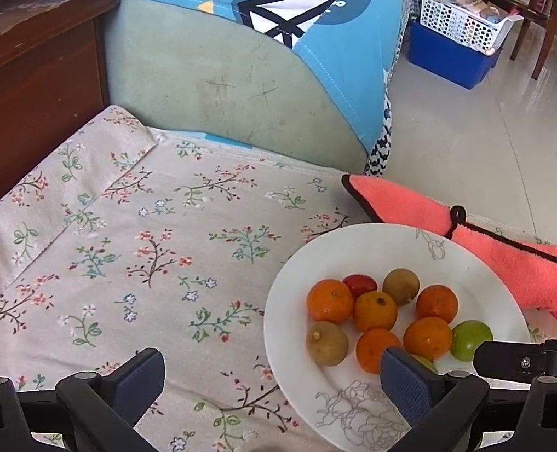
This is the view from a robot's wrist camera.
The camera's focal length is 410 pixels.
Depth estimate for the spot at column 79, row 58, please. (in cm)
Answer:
36.8 centimetres.
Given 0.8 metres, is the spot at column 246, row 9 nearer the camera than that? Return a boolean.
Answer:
True
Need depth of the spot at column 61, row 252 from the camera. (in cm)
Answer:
31.0 centimetres.
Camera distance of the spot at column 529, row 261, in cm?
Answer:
30.5 centimetres.
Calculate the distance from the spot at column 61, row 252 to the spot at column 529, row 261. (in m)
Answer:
0.398 metres.
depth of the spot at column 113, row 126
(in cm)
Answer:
40.0 centimetres.
